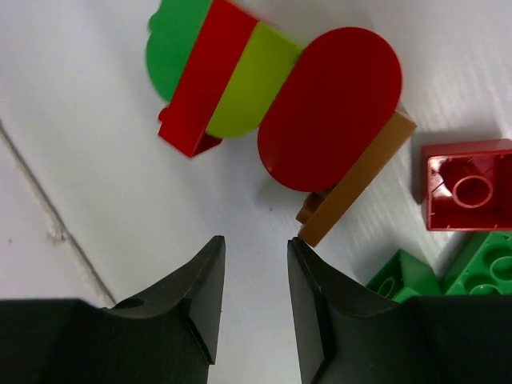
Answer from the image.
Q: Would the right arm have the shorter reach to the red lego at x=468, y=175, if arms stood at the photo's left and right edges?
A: yes
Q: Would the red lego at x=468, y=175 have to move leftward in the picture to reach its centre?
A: yes
